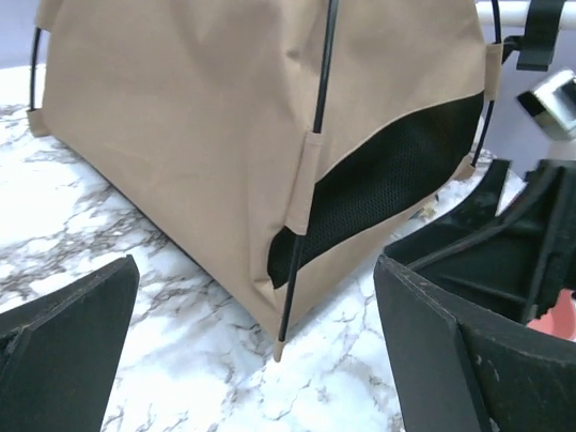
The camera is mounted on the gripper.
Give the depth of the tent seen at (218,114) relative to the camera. 337 millimetres
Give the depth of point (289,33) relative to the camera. 284 millimetres
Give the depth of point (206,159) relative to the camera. 360 millimetres
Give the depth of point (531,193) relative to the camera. 226 millimetres
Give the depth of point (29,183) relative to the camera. 462 millimetres
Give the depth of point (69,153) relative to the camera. 503 millimetres
